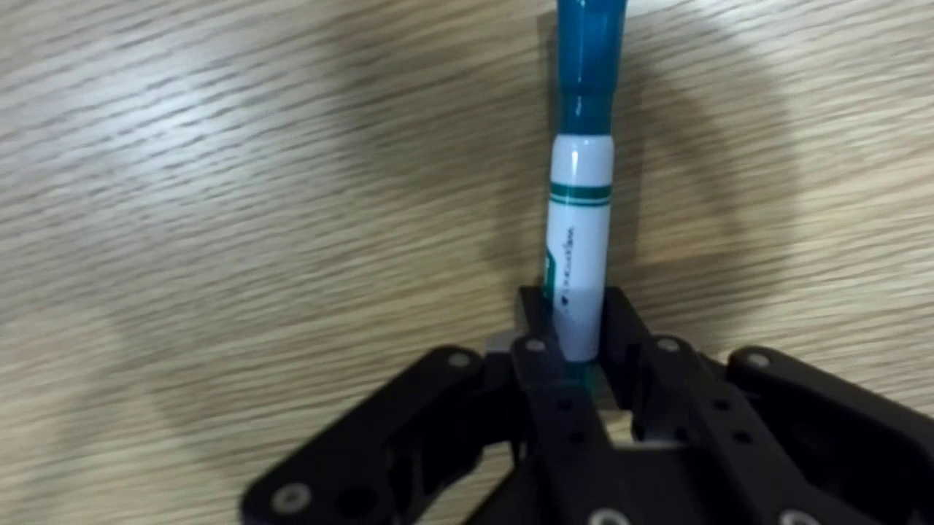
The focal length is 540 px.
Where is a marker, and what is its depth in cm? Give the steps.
Position in the image: (569, 221)
Endpoints: (550, 178), (611, 181)
Size in the image = √((611 - 550)² + (181 - 178)²) = 61 px
Physical size ≈ 1.6 cm
Distance from the camera = focal length × physical size / size in the image = 540 × 1.6 / 61 = 14.2 cm
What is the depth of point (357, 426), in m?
0.098
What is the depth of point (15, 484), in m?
0.224
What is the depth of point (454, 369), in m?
0.116
